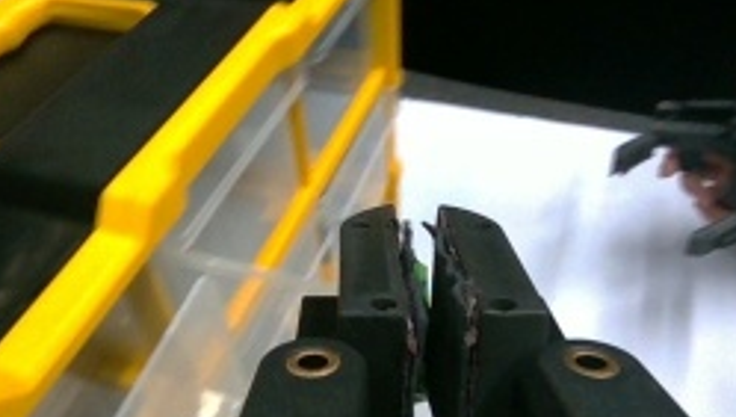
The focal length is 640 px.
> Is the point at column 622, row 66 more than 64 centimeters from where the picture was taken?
Yes.
